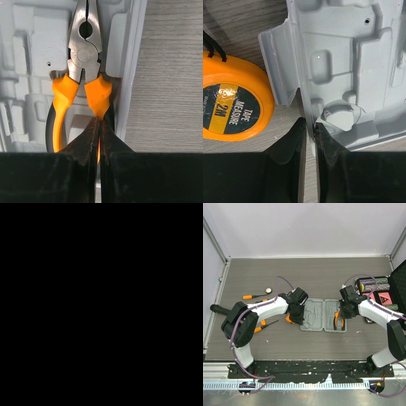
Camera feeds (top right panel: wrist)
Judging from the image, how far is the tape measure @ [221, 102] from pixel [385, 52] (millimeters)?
Roughly 110 mm
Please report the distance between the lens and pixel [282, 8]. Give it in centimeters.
Roughly 10.9 cm
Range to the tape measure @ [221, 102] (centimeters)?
Roughly 11.4 cm
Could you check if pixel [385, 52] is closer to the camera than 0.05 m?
No
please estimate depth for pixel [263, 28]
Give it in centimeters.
Roughly 11.3 cm
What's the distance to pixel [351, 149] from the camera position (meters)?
Roughly 0.166 m
